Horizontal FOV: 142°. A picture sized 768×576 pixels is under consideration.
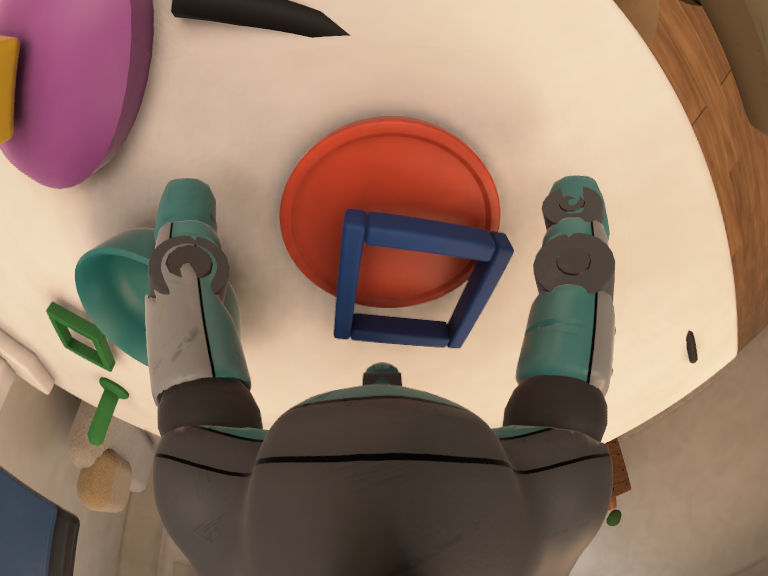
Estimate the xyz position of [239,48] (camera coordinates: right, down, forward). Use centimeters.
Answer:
(-5.6, -9.3, 8.6)

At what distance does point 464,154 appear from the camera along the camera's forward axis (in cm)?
11.4

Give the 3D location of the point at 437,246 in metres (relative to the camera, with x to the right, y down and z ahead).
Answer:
(0.021, -0.016, 0.120)

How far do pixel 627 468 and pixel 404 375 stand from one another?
18.115 ft

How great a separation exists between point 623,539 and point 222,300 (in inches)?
231.00

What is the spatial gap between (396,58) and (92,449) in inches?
63.05

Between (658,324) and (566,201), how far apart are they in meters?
0.255

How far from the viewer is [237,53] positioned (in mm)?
87

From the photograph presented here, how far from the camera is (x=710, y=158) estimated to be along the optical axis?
2.288 feet

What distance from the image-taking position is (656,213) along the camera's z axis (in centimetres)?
13.6

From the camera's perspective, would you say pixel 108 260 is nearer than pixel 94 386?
Yes

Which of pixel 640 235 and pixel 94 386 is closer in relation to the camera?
pixel 640 235

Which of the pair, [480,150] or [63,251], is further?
[63,251]

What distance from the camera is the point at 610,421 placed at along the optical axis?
1.375ft

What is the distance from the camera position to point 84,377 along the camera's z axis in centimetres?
30.5

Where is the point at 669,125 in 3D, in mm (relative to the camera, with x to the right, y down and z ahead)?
(150, -86, 97)

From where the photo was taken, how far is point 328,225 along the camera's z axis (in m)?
0.139

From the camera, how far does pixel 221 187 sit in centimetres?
13.0

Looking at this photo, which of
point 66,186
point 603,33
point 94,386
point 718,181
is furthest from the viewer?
point 718,181

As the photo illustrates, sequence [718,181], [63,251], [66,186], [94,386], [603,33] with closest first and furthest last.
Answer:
1. [603,33]
2. [66,186]
3. [63,251]
4. [94,386]
5. [718,181]

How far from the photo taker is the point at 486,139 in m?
0.117

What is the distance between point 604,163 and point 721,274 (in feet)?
0.746

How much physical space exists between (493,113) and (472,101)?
0.034ft
